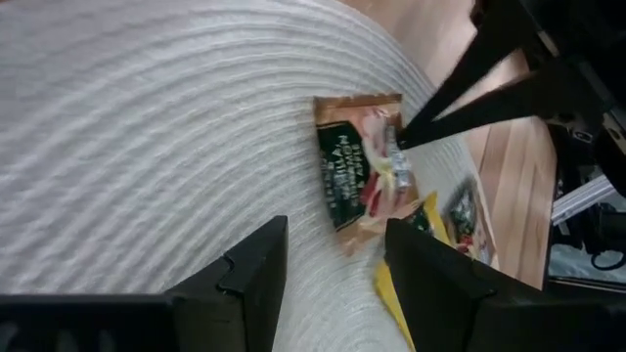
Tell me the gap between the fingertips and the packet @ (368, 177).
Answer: Around 4.6 cm.
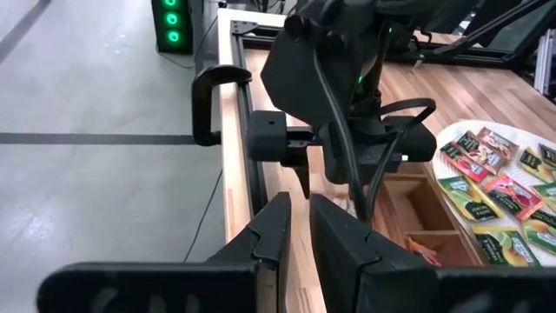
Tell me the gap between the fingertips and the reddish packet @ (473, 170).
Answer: Around 45.0 cm.
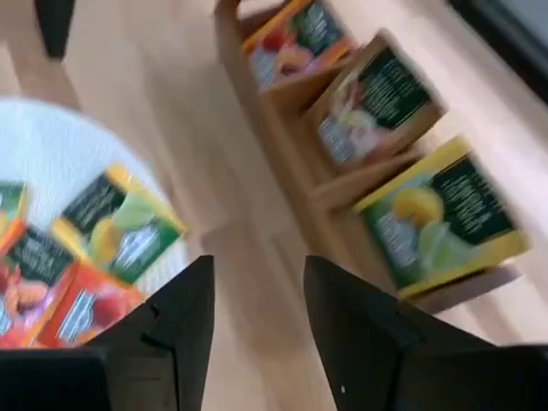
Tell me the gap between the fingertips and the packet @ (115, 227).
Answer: Around 17.5 cm.
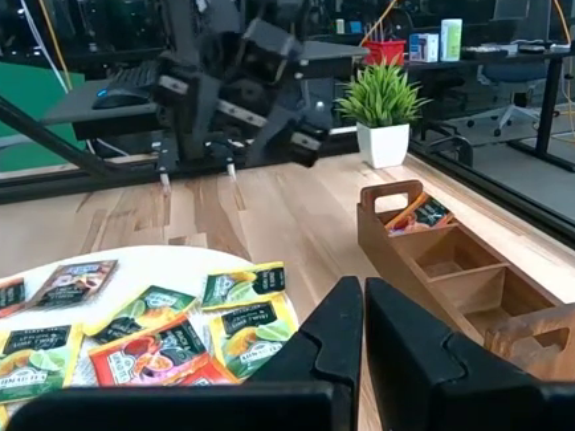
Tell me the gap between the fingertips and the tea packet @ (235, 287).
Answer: Around 30.9 cm.
